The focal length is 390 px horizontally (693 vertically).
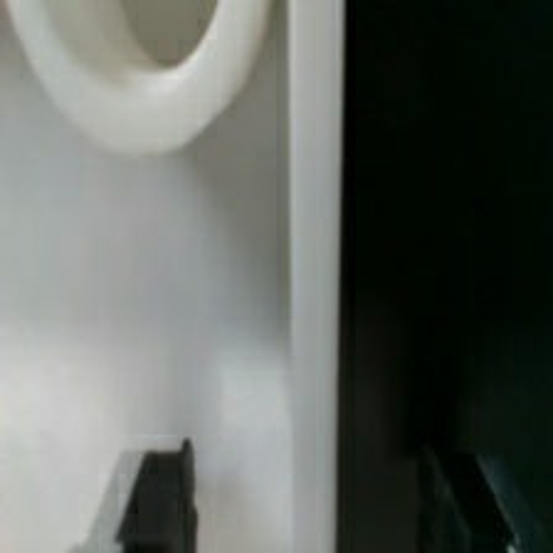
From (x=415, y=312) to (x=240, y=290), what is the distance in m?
0.039

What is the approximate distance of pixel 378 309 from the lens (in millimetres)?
86

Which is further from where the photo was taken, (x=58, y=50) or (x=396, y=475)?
(x=396, y=475)

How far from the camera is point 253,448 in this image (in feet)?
0.307

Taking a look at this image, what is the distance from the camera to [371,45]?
0.077 metres

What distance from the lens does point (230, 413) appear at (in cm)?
9.2

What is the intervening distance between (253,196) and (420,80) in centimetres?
3.6

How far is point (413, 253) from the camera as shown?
0.084 metres

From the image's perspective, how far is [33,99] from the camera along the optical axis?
0.080 m

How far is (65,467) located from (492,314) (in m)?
0.102

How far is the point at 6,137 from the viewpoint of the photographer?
0.266 feet

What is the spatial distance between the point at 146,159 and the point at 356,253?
0.046 meters

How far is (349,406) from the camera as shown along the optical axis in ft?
0.298

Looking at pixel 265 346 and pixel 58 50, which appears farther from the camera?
pixel 265 346

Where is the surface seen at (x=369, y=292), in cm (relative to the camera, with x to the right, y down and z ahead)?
(1.9, 0.3, 8.6)

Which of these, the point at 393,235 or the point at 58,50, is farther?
the point at 393,235

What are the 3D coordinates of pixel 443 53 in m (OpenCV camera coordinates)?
(0.032, -0.024, 0.077)

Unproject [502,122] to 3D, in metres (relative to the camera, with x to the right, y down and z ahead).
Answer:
(0.044, -0.017, 0.079)

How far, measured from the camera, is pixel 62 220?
8.5 centimetres

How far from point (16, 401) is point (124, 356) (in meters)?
0.028
